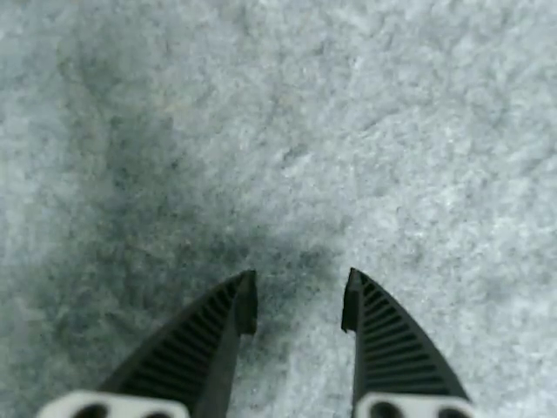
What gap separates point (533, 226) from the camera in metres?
0.133

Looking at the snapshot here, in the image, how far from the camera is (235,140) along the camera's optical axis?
0.471 feet

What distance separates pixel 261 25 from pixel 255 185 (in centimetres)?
6.3

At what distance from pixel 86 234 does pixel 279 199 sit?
7.0 centimetres

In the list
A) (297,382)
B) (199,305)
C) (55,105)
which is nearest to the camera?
(199,305)

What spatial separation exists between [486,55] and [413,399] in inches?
4.95

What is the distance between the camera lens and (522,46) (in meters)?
0.144

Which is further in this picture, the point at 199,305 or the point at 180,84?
the point at 180,84

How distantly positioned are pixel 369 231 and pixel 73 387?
113 mm

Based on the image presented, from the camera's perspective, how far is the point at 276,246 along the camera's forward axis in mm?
136

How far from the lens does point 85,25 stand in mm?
154

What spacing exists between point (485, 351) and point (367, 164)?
0.073m

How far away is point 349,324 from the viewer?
11.4 cm

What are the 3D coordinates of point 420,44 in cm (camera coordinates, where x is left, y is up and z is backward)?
(-4.9, 6.1, -14.6)

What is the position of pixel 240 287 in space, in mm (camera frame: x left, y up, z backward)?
(14, -22, -112)

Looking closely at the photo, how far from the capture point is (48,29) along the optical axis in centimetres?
15.5

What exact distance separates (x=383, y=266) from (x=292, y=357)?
0.141 ft

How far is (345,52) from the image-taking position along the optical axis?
147mm

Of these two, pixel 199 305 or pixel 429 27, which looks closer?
pixel 199 305

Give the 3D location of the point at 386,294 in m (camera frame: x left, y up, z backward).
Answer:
(-0.027, -0.024, -0.110)

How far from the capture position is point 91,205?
0.142 metres

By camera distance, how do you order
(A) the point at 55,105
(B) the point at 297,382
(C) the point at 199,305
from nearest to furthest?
1. (C) the point at 199,305
2. (B) the point at 297,382
3. (A) the point at 55,105
